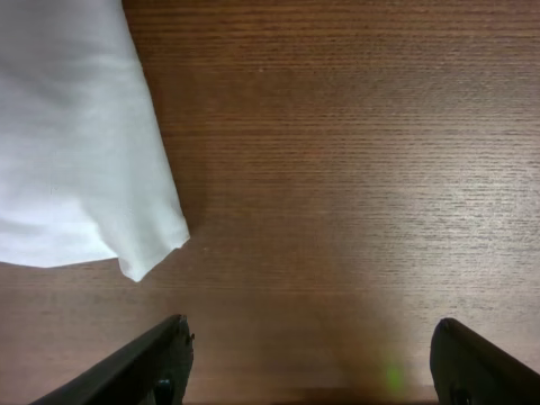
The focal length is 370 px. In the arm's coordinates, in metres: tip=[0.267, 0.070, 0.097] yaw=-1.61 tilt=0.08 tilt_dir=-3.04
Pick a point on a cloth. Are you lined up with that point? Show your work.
Cloth: at (68, 200)
Going straight down, the gripper lands at: (309, 167)
Offset right in the picture ≈ -0.134 m
Offset up in the picture ≈ -0.021 m
Picture right, in the arm's axes = (cos(yaw), sin(yaw)) = (cos(-1.61), sin(-1.61)) = (-0.039, -0.999)
Picture up, in the arm's axes = (-sin(yaw), cos(yaw)) = (0.999, -0.039)
Move = offset right * picture right + offset up * picture up = -0.134 * (-0.039, -0.999) + (-0.021) * (0.999, -0.039) = (-0.016, 0.135) m
New position = tip + move = (0.267, 0.070) + (-0.016, 0.135) = (0.251, 0.205) m
Length of the move = sqrt((-0.016)^2 + 0.135^2) = 0.136 m
Lined up (within 0.02 m)? 0.136 >= 0.02, so no
